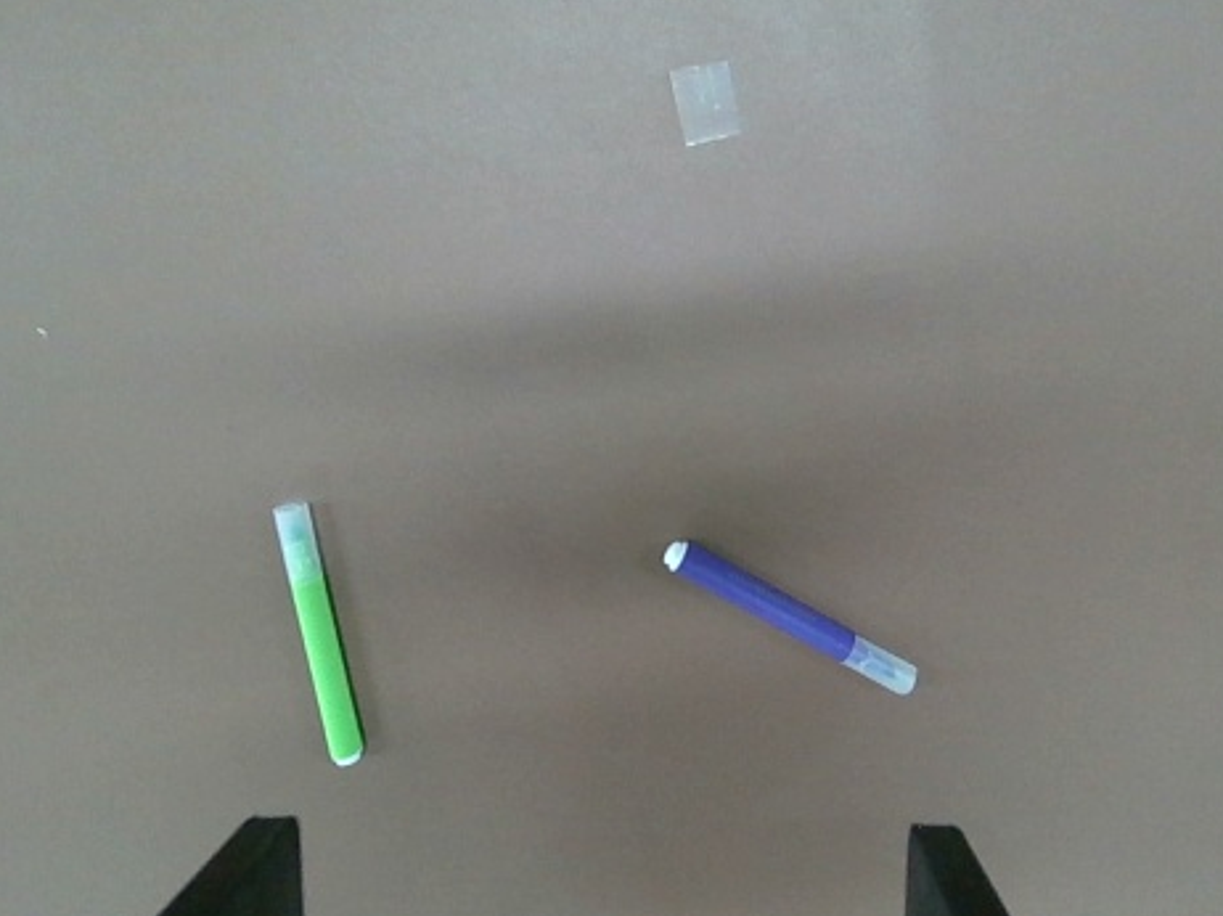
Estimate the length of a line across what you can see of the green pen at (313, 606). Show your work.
Actual size ≈ 13.1 cm
Edge pixels: (290, 505), (350, 762)
Size in the image = sqrt((350 - 290)^2 + (762 - 505)^2) = 264 px
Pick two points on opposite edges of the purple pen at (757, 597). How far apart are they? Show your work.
Actual size ≈ 13.7 cm
Edge pixels: (666, 548), (915, 683)
Size in the image = sqrt((915 - 666)^2 + (683 - 548)^2) = 283 px
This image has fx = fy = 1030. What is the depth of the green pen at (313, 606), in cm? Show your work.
Depth = focal length * actual size / size in the image = 1030 * 13.1 / 264 = 51.1 cm
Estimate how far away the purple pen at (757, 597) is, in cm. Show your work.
Depth = focal length * actual size / size in the image = 1030 * 13.7 / 283 = 49.9 cm
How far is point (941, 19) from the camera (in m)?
0.409
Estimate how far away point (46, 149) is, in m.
0.427
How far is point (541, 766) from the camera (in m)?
0.506
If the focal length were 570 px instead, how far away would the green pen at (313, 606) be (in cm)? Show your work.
Depth = focal length * actual size / size in the image = 570 * 13.1 / 264 = 28.3 cm
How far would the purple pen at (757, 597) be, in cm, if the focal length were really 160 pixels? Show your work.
Depth = focal length * actual size / size in the image = 160 * 13.7 / 283 = 7.7 cm
